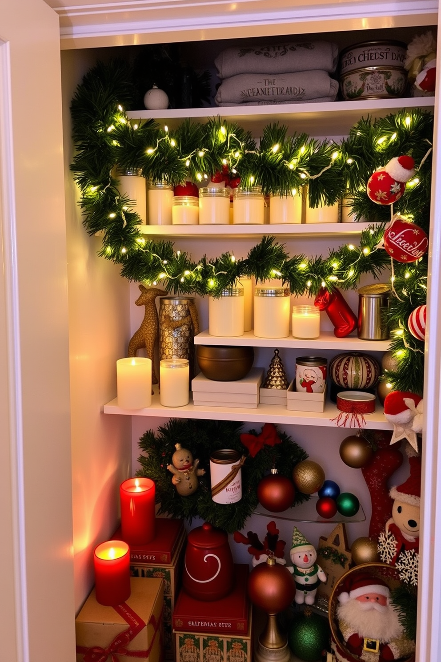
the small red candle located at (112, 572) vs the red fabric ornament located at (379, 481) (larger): the red fabric ornament
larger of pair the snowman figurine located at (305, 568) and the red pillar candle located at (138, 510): the snowman figurine
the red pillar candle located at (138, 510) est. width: 7 centimeters
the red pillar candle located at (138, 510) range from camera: 167 centimeters
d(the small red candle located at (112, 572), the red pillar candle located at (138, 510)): 17 centimeters
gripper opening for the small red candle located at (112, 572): 7 centimeters
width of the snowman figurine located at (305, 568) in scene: 7 centimeters
